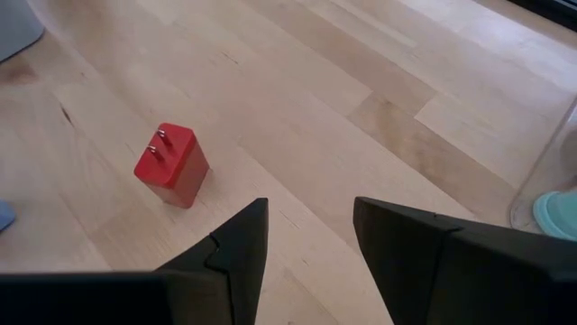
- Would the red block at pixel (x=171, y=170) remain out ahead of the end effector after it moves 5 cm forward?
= Yep.
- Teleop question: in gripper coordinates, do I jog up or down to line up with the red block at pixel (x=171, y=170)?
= Down.
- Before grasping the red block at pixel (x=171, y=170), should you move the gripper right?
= Nope.
